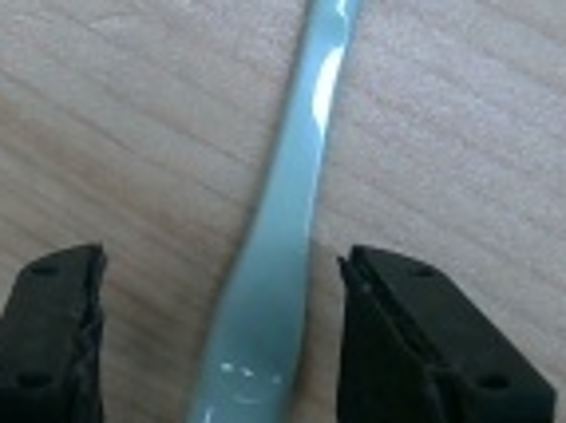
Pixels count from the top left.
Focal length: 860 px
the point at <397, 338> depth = 81mm
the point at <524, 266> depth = 124mm
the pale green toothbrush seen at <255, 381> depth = 115mm
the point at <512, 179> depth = 123mm
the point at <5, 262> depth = 114mm
